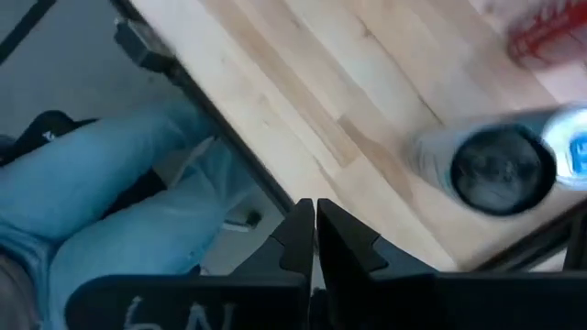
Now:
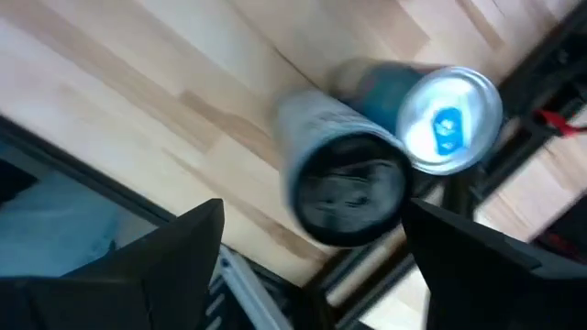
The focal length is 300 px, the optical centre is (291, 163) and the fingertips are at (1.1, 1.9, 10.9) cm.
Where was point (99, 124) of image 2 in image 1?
[274, 127]
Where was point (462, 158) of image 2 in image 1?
out of view
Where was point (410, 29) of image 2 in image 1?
[544, 98]
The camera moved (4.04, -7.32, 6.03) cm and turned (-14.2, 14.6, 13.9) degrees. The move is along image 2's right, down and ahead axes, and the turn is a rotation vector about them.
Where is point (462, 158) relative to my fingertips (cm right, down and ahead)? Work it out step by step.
In image 1: out of view, so can't triangulate
Depth by eye ~ 15.1 cm
Right of the camera = (x - centre x) * depth / focal length = (462 - 291) * 15.1 / 300 = 8.6 cm
Down from the camera = (y - centre y) * depth / focal length = (158 - 163) * 15.1 / 300 = -0.3 cm
From the fingertips = (right, down, depth) - fingertips = (8.6, -0.3, 15.1) - (1.1, 1.9, 10.9) = (7.5, -2.2, 4.2) cm
Between the fingers? no
